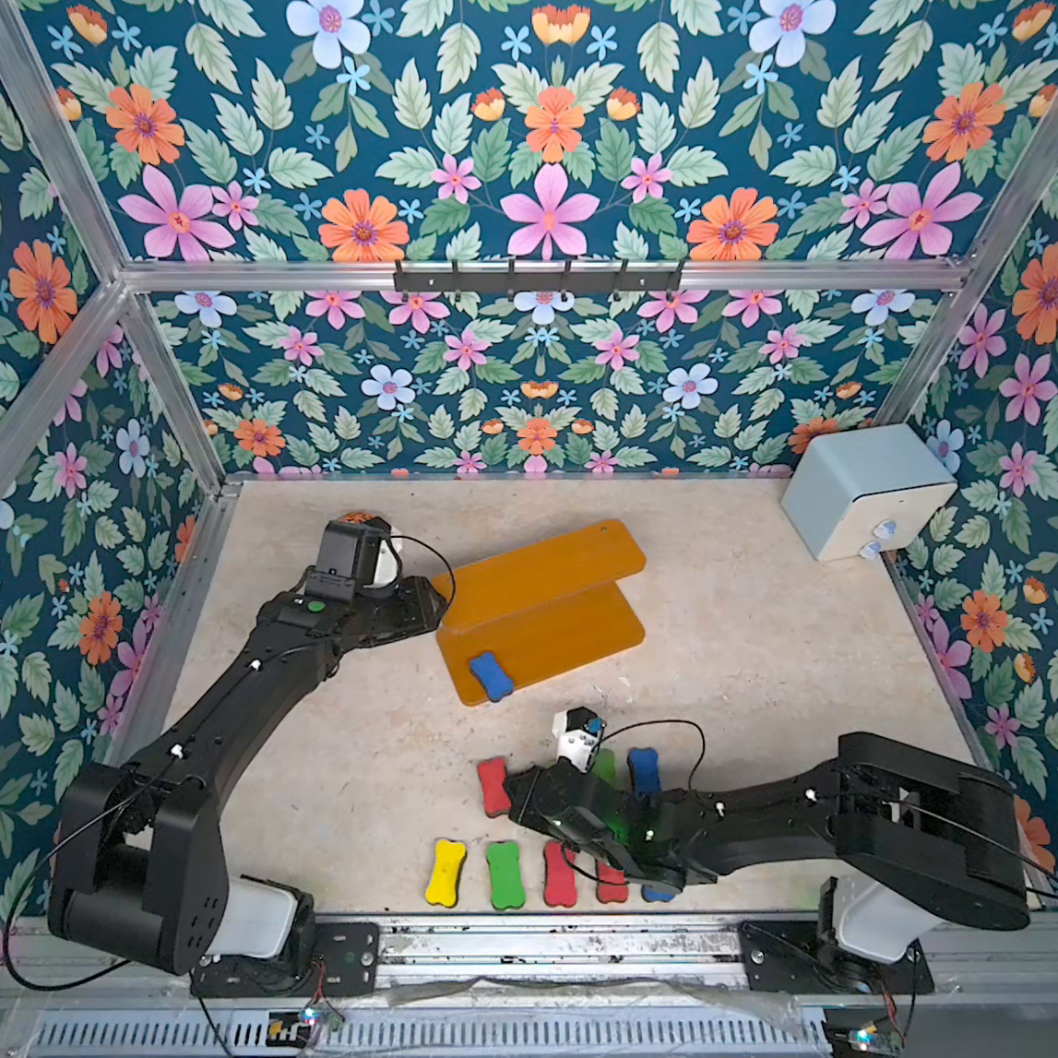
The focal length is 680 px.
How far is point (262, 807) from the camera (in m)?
0.869
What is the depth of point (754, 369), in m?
1.104
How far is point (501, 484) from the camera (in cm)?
122.5
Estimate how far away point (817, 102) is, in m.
0.800
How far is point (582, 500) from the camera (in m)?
1.203
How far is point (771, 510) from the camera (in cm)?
119.0
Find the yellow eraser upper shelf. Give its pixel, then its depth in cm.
(448, 857), 81.2 cm
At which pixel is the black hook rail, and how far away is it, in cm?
(456, 280), 93.6 cm
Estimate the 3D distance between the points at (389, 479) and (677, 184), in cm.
67.8
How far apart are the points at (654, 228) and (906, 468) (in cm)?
53.2
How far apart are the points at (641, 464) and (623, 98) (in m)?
0.605
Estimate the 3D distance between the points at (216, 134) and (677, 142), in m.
0.565
